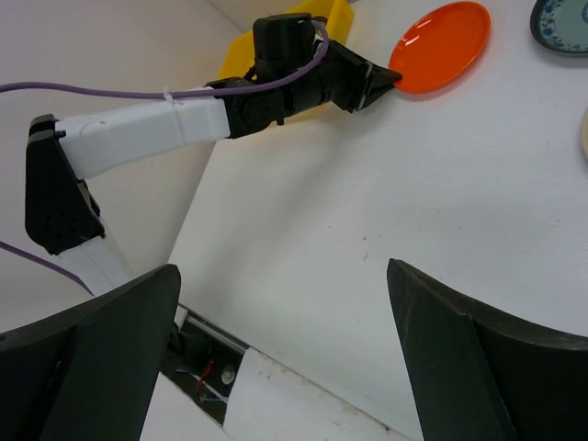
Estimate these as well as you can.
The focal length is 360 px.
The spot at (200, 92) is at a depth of 0.409 m.
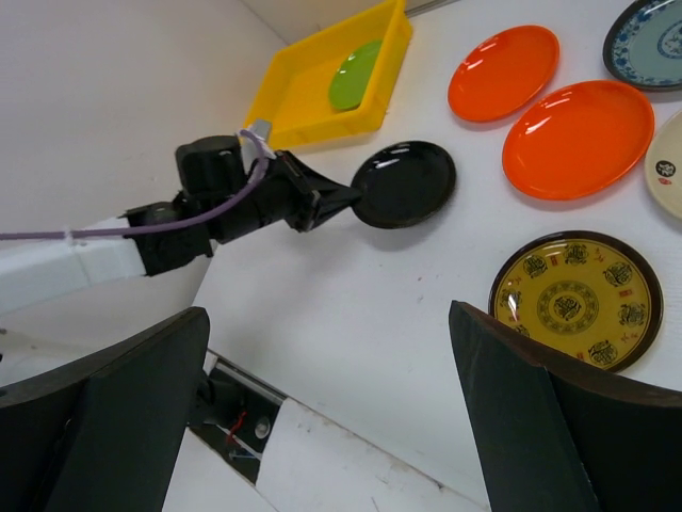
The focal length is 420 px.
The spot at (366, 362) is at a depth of 0.542 m.
